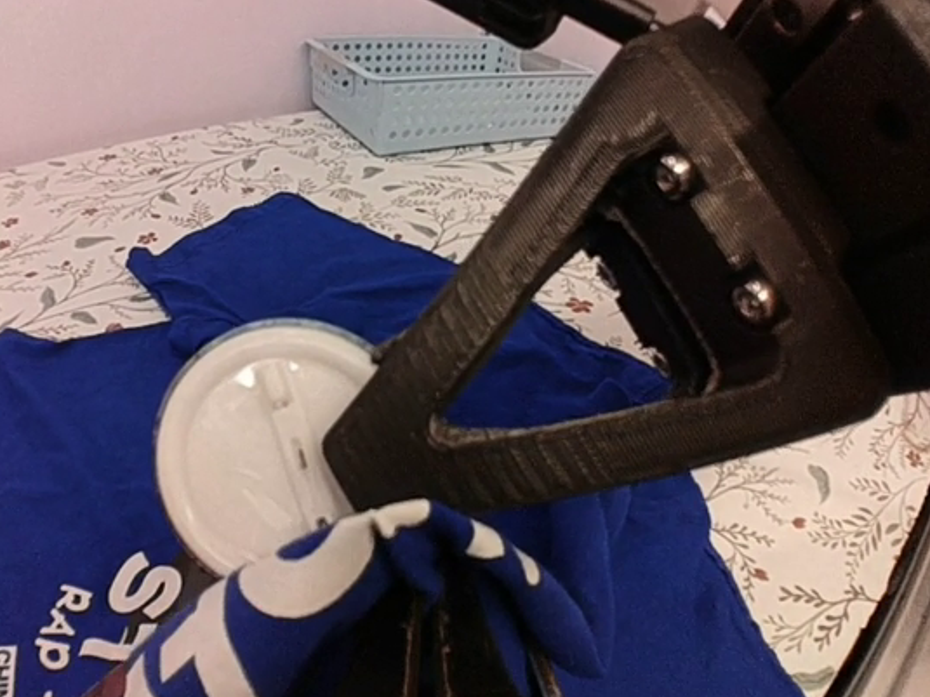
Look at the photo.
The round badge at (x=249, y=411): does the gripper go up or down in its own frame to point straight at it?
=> up
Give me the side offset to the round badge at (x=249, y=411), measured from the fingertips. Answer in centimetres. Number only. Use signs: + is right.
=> -2.6
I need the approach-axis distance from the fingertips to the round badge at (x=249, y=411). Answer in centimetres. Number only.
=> 0.5
